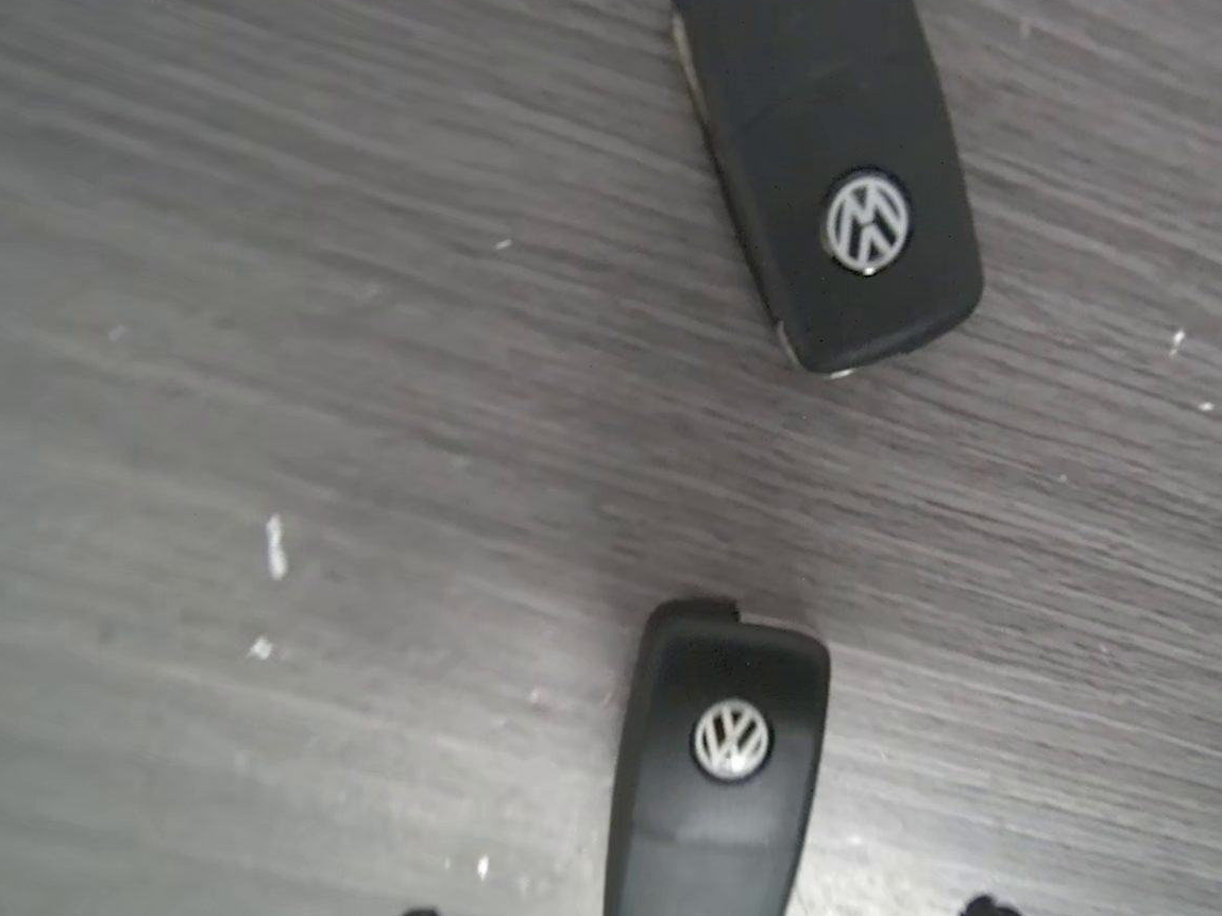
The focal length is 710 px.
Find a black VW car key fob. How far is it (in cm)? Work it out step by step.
Location: (715, 786)
Opposite edges: (614, 776), (812, 808)
Size in the image = sqrt((812 - 614)^2 + (808 - 776)^2) = 201 px
Physical size ≈ 3.4 cm
Depth = focal length * physical size / size in the image = 710 * 3.4 / 201 = 12.0 cm
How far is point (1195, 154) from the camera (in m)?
0.119
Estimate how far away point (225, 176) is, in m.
0.112
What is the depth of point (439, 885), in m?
0.136
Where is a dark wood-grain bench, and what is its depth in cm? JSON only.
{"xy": [43, 433], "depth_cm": 11.8}
